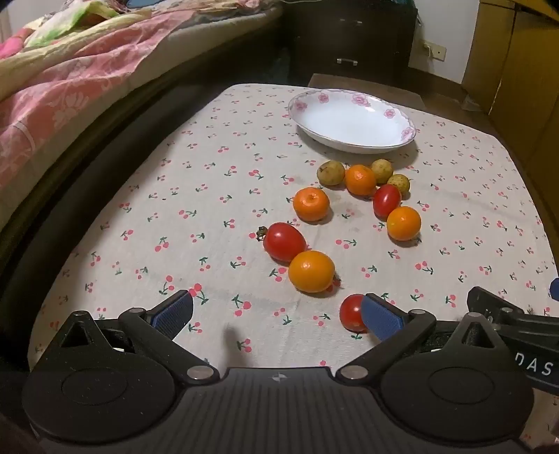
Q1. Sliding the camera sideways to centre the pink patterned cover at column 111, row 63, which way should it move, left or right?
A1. left

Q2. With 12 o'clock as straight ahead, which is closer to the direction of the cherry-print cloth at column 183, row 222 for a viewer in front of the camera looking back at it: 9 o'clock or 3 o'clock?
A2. 3 o'clock

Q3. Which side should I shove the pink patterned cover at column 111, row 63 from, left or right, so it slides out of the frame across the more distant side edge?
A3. left

